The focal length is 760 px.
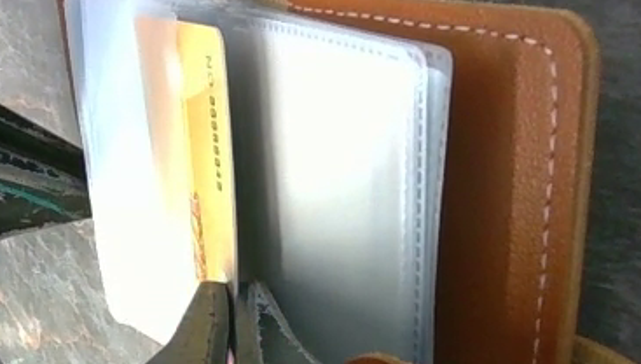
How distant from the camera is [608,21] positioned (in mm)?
99

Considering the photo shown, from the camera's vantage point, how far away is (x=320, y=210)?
0.13 meters

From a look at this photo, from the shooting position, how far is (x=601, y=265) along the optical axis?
107 millimetres

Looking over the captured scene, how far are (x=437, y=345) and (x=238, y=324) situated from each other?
1.24 inches

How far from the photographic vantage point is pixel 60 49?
0.732 ft

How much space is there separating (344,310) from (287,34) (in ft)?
0.16

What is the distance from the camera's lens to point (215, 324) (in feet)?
0.38

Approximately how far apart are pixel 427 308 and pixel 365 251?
0.01 metres

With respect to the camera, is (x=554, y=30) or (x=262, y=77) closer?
(x=554, y=30)

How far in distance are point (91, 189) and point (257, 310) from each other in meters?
0.09

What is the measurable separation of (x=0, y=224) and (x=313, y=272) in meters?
0.11

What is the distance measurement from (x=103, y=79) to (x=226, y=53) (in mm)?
55

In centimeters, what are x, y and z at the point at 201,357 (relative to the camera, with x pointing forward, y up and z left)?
(9.9, -2.4, 1.6)

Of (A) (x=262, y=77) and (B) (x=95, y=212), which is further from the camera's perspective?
(B) (x=95, y=212)

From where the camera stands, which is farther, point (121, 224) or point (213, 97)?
point (121, 224)

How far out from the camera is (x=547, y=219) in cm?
10.0

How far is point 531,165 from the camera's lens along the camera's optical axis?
0.327 feet

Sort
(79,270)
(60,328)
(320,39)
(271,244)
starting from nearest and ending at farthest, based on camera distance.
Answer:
1. (320,39)
2. (271,244)
3. (79,270)
4. (60,328)

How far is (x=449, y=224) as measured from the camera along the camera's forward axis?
11.3 cm

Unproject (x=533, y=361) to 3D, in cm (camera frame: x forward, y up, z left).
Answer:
(10.6, -2.5, -2.9)

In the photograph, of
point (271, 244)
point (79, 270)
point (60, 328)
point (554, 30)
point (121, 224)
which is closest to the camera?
point (554, 30)

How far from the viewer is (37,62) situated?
23.8 cm

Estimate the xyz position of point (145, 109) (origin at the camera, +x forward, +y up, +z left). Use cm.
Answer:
(17.2, 1.7, 4.1)
